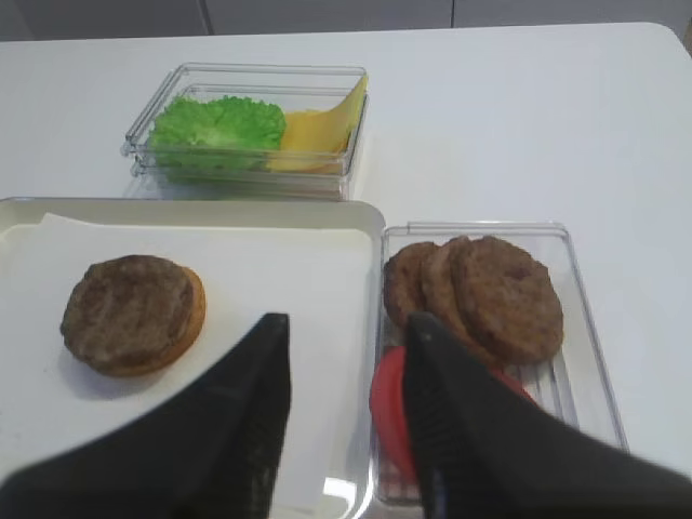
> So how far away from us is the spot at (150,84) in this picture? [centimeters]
About 64.3 cm.
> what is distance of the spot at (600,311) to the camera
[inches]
About 15.4 in.
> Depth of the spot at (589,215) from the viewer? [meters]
It's roughly 0.456 m from the lens.
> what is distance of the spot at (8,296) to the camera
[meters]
The spot at (8,296) sits about 0.433 m away.
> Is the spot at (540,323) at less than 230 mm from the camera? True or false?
false
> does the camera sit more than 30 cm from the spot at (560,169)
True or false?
true
